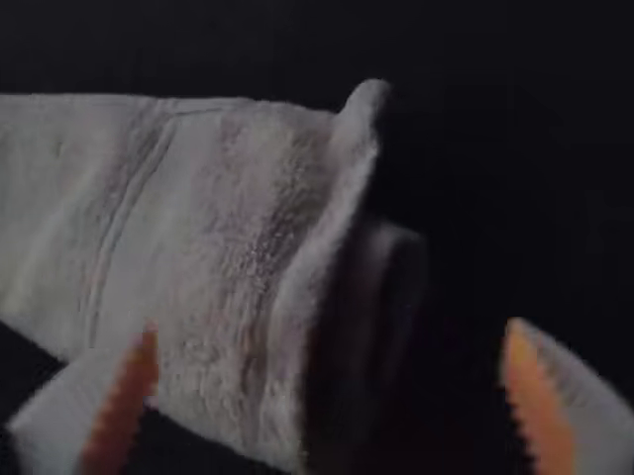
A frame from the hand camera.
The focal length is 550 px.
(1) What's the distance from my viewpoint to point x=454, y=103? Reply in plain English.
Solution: 16.3 centimeters or so.
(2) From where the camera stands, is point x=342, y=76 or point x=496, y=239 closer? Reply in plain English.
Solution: That's point x=496, y=239.
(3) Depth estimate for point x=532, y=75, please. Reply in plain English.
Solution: It's roughly 15.3 centimeters from the lens.
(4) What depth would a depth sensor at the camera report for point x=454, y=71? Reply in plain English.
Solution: Maybe 16.4 centimeters.
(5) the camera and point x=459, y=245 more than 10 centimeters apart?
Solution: yes
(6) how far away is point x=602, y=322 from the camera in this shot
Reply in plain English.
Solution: Maybe 13.6 centimeters.
